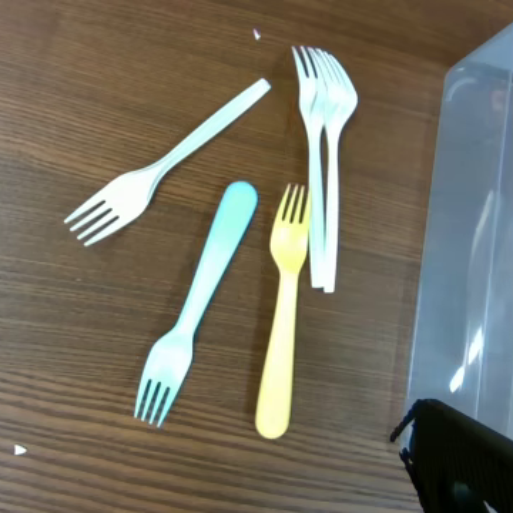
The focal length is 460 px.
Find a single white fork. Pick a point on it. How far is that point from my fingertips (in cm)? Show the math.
Where the fingertips would meet: at (188, 421), depth ≈ 9.5 cm
Single white fork: at (166, 164), depth ≈ 29.1 cm
Forward = object depth - fingertip depth = 29.1 - 9.5 = 19.6 cm
Right of the fingertips ≈ -1.6 cm
Down from the fingertips ≈ -9.2 cm
Distance = √(forward² + right² + down²) = √(19.6² + (-1.6)² + (-9.2)²) = 21.7 cm
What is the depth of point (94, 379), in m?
0.273
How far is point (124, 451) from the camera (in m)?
0.273
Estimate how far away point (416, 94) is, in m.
0.337
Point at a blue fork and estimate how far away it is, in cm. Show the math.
Position in the image: (200, 291)
Opposite edges: (144, 420), (242, 183)
Size in the image = √((242 - 144)² + (420 - 183)²) = 256 px
Physical size ≈ 15.8 cm
Distance = focal length × physical size / size in the image = 460 × 15.8 / 256 = 28.4 cm
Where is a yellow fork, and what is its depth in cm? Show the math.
Position in the image: (281, 321)
Opposite edges: (272, 438), (293, 184)
Size in the image = √((293 - 272)² + (438 - 184)²) = 255 px
Physical size ≈ 16.4 cm
Distance = focal length × physical size / size in the image = 460 × 16.4 / 255 = 29.6 cm
